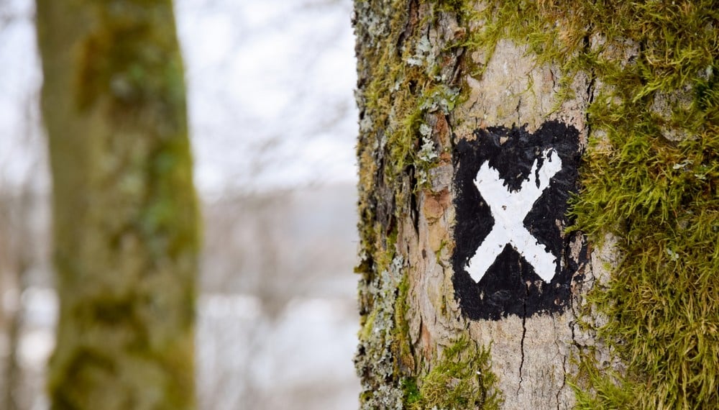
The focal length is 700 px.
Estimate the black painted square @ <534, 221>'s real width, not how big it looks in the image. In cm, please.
Roughly 9.8 cm

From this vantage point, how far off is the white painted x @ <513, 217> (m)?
Roughly 0.537 m

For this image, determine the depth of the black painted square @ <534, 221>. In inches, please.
Roughly 20.9 in

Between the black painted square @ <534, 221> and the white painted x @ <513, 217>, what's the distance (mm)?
Roughly 16 mm

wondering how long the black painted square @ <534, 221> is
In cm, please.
Roughly 14.4 cm

